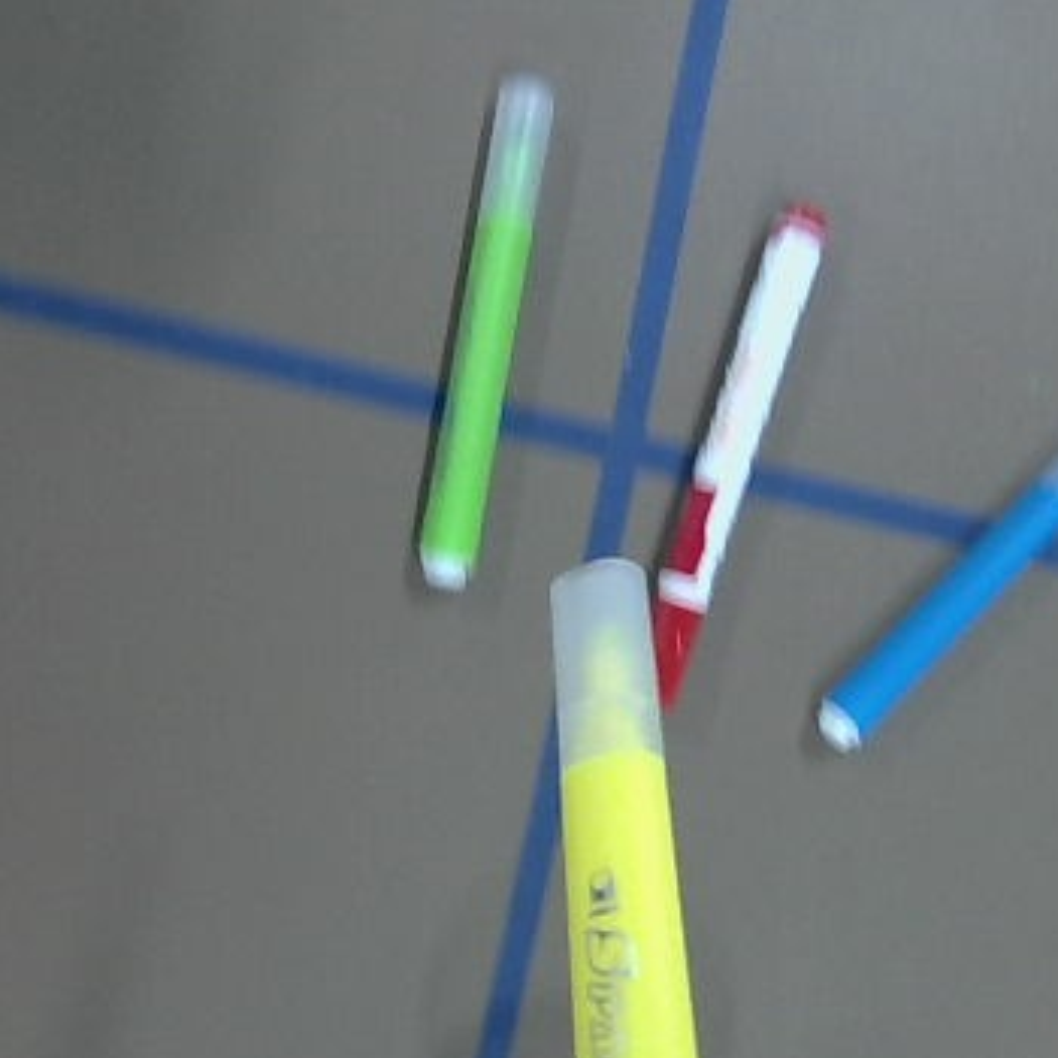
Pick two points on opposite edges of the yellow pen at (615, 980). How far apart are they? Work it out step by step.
Actual size: about 1.5 cm
Opposite edges: (574, 985), (688, 974)
Size in the image = sqrt((688 - 574)^2 + (985 - 974)^2) = 115 px
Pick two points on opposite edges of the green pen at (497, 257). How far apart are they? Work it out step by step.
Actual size: about 14.5 cm
Opposite edges: (441, 587), (529, 77)
Size in the image = sqrt((529 - 441)^2 + (587 - 77)^2) = 518 px
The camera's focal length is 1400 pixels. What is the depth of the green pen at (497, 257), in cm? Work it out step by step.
Distance from the camera = focal length * actual size / size in the image = 1400 * 14.5 / 518 = 39.2 cm
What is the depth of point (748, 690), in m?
0.408
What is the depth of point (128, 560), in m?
0.381
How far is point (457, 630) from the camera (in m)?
0.395
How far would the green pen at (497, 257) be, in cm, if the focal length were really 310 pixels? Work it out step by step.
Distance from the camera = focal length * actual size / size in the image = 310 * 14.5 / 518 = 8.7 cm
